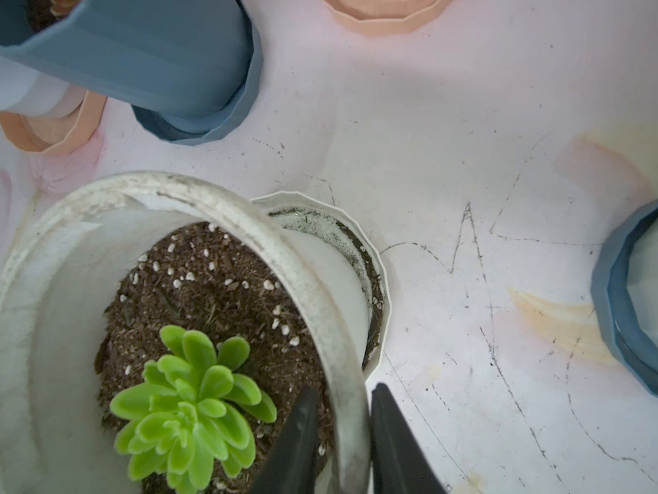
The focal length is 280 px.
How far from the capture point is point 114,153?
0.290 metres

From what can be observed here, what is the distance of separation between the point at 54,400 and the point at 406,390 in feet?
0.689

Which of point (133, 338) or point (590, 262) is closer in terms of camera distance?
point (133, 338)

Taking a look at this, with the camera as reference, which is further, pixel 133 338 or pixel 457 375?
pixel 457 375

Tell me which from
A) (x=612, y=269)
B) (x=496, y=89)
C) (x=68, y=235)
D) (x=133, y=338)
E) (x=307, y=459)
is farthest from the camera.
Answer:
(x=496, y=89)

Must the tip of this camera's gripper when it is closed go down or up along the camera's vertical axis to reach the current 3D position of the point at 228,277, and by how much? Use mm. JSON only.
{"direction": "up", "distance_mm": 36}

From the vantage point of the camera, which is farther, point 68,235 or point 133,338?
point 133,338

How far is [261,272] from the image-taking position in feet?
0.420

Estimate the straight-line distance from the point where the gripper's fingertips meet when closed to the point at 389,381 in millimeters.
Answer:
140

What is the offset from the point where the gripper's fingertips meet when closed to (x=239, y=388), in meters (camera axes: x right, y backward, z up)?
(-0.041, -0.019, -0.005)

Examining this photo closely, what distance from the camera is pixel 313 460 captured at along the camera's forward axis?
0.233 feet

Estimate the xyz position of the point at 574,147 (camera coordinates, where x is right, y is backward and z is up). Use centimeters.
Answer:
(16.8, -18.0, 6.4)

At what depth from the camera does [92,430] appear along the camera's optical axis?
0.147m

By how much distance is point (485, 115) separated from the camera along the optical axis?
195mm

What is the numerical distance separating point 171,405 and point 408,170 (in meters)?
0.195

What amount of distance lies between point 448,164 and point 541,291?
0.107 m

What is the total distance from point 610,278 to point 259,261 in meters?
0.213

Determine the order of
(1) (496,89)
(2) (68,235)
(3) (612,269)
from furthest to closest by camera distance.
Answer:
(1) (496,89)
(3) (612,269)
(2) (68,235)

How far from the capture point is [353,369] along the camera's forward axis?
0.080 m

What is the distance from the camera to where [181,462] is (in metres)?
0.111

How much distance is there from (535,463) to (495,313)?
0.101m

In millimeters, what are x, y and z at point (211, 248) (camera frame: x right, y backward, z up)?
(-56, -135, -1)

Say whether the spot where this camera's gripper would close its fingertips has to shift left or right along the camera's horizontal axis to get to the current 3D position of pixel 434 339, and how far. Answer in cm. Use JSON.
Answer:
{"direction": "right", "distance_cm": 7.6}

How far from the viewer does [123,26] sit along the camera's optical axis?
0.466 feet

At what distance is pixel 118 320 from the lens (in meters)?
0.149

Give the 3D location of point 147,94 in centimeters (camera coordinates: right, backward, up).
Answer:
(-12.3, -19.1, 9.7)

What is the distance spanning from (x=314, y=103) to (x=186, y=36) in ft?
0.316
